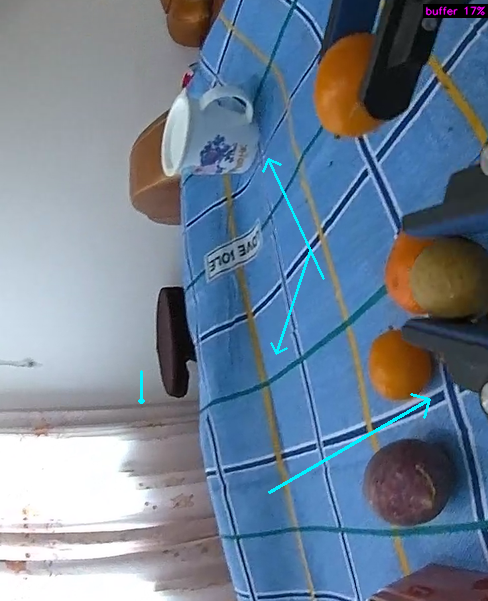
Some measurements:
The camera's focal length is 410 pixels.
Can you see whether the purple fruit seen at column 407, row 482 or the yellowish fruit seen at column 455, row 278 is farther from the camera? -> the purple fruit
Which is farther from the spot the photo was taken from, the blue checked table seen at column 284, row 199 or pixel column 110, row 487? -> pixel column 110, row 487
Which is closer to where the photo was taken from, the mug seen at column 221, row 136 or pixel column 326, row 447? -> pixel column 326, row 447
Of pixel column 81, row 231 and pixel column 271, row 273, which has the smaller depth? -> pixel column 271, row 273
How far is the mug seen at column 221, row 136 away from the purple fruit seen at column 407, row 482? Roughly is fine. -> about 39 cm
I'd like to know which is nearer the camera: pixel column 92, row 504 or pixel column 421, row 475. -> pixel column 421, row 475
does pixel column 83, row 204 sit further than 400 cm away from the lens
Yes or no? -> no
